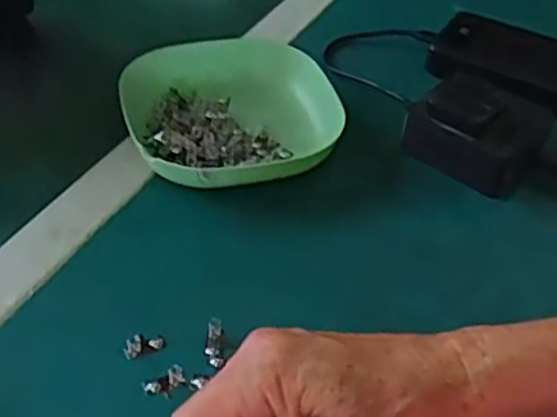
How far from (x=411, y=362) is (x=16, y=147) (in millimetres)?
370

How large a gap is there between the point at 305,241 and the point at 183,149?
10.0cm

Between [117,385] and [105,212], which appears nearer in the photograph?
[117,385]

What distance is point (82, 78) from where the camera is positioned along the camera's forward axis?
1.835 ft

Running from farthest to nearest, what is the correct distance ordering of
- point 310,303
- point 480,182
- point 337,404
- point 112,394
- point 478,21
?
1. point 478,21
2. point 480,182
3. point 310,303
4. point 112,394
5. point 337,404

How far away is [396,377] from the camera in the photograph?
26.2 cm

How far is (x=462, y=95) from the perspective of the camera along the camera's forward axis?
491 millimetres

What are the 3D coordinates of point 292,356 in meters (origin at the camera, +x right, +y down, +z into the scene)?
(0.005, 0.052, 0.264)

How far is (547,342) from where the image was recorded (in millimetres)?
279

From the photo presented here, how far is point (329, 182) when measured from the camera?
490mm

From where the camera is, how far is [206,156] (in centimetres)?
48.3

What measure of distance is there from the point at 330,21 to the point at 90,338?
0.379 m

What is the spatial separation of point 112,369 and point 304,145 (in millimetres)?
199

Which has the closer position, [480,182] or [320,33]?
[480,182]

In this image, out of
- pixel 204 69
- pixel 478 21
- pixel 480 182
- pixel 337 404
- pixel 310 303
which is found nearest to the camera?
pixel 337 404

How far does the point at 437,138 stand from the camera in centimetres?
49.3

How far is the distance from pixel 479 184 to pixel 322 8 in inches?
9.72

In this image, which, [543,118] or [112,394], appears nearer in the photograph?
[112,394]

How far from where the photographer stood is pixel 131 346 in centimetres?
38.4

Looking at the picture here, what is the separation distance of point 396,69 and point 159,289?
0.294m

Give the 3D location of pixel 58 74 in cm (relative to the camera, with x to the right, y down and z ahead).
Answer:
(-16.0, -9.7, 54.1)

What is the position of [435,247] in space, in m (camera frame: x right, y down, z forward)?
(0.096, 0.024, 0.463)

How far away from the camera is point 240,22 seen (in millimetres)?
736
